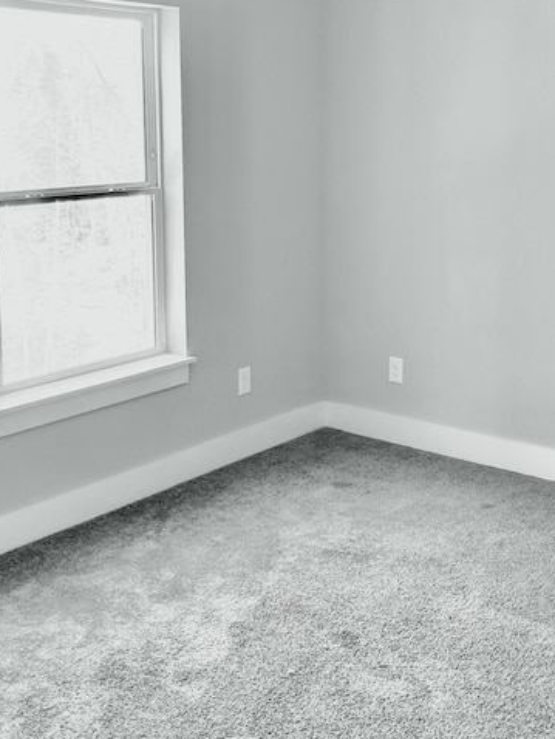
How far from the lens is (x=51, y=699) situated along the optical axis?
2.57m

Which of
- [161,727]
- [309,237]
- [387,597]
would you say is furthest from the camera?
[309,237]

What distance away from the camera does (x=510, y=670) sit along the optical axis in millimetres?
2700

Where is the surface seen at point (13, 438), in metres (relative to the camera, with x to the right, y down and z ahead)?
(-0.88, 0.22, 3.35)

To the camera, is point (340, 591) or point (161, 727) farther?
point (340, 591)

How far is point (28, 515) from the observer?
3.43m

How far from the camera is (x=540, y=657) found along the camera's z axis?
2.76 metres

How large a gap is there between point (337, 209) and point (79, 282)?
4.51ft

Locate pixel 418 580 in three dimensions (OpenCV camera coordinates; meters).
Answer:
(0.44, 0.65, 3.20)

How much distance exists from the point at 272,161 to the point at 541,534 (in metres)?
1.85

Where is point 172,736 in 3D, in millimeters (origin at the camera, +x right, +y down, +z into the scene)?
(-245, 848, 2426)

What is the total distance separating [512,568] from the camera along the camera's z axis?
10.7 ft

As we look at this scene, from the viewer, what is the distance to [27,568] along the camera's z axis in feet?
10.7

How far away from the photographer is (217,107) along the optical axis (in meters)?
3.86

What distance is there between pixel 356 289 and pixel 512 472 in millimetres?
1046

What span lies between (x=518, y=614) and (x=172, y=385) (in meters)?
1.57

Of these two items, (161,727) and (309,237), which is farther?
(309,237)

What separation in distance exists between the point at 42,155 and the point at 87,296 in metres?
0.55

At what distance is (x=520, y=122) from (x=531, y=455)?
1336 millimetres

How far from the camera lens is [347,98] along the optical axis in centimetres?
431

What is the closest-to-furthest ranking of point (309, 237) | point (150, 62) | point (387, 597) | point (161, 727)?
point (161, 727) < point (387, 597) < point (150, 62) < point (309, 237)

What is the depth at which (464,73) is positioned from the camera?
12.9 ft

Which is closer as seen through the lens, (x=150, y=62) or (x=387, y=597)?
(x=387, y=597)
